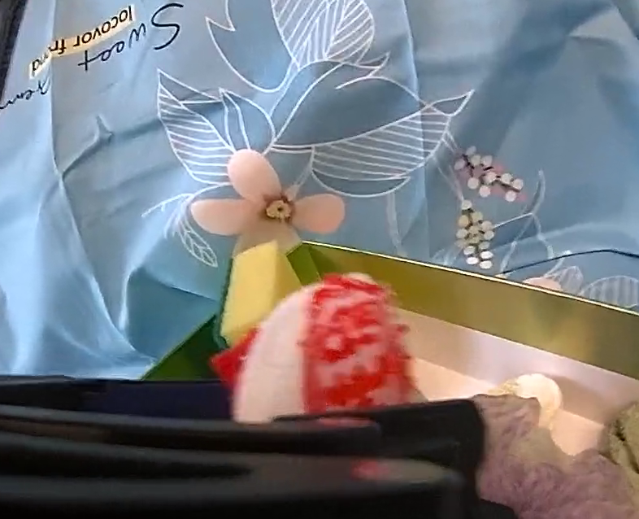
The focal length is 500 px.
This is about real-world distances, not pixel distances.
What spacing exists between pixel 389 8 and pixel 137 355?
29.2 cm

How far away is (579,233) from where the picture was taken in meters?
0.32

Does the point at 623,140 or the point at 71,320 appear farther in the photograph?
the point at 71,320

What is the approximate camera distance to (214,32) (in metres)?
0.28

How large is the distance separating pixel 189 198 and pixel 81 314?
0.14 meters

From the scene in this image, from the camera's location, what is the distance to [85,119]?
0.30 meters

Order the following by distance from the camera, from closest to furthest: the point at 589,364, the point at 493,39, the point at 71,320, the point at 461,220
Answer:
the point at 589,364 → the point at 493,39 → the point at 461,220 → the point at 71,320

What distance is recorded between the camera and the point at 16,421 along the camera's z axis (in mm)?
55

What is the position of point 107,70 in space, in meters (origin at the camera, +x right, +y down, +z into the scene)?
(-0.141, -0.131, 0.298)

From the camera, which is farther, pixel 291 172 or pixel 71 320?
pixel 71 320

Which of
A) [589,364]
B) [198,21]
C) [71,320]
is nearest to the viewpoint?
[589,364]

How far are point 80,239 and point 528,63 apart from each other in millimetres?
310

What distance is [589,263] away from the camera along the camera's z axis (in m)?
0.30

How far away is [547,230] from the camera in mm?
320

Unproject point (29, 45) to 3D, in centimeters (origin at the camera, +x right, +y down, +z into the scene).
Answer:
(-22.2, -17.4, 31.3)

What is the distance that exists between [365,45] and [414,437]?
22.7 centimetres

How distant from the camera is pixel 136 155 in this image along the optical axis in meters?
0.30

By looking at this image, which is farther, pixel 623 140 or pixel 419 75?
pixel 623 140

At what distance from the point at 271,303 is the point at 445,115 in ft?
0.49

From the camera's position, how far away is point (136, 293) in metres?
0.33

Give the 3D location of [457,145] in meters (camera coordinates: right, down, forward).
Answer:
(0.079, -0.068, 0.279)

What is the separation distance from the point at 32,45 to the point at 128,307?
22.0 cm

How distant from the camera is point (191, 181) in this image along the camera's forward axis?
0.29 meters
